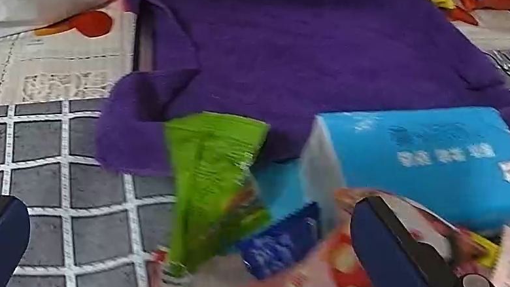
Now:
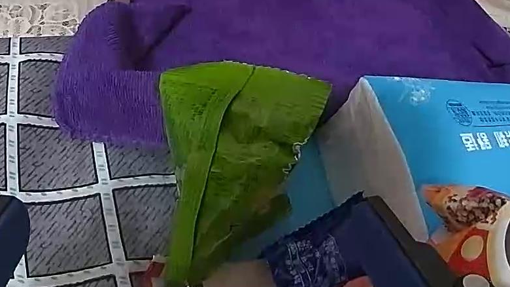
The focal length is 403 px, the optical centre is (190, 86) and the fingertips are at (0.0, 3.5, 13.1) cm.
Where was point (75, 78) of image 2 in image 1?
[108, 129]
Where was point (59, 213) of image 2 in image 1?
[98, 223]
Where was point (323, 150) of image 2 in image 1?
[300, 170]
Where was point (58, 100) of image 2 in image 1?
[97, 145]
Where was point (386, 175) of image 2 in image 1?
[328, 189]
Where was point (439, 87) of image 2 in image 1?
[385, 117]
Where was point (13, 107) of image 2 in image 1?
[65, 150]
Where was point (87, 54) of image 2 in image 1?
[116, 112]
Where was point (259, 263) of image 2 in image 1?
[238, 254]
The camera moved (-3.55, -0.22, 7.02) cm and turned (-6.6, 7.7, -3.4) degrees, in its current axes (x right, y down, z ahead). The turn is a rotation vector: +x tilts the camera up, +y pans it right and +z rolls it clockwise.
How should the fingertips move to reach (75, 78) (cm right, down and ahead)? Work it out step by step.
Match in image 1: (108, 129)
Lens distortion: small
With the camera's turn undone = (108, 129) rotated by (6.6, -7.7, 3.4) degrees = (49, 76)
Disparity in x = 49 - 75 = -26 px
Pixels from centre = 49 - 190 = -141 px
Depth = (focal length · move right - pixels from centre · move ahead) / disparity = (403 · (-3.55) - (-141) · 7.02) / (-26) = (-1430.65 - (-989.82)) / (-26) = -440.83 / (-26) = 17.0 cm
Right of the camera ≈ -5.0 cm
Down from the camera ≈ -0.3 cm
Offset = (right, down, depth) - fingertips = (-5.0, -0.3, 17.0) - (0.0, 3.5, 13.1) = (-5.0, -3.8, 3.9) cm
Between the fingers? no
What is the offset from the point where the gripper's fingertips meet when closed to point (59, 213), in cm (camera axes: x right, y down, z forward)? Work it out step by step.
Match in image 1: (98, 223)
Lens distortion: significant, but it mostly cancels in the depth
With the camera's turn undone = (98, 223) rotated by (6.6, -7.7, 3.4) degrees = (36, 170)
Disparity in y = 170 - 213 = -43 px
Pixels from centre = 170 - 86 = 84 px
Depth = (focal length · move down - pixels from centre · move ahead) / disparity = (403 · (-0.22) - 84 · 7.02) / (-43) = (-88.66 - 589.68) / (-43) = -678.34 / (-43) = 15.8 cm
Right of the camera ≈ -5.6 cm
Down from the camera ≈ 5.4 cm
Offset = (right, down, depth) - fingertips = (-5.6, 5.4, 15.8) - (0.0, 3.5, 13.1) = (-5.6, 1.9, 2.7) cm
Between the fingers? no
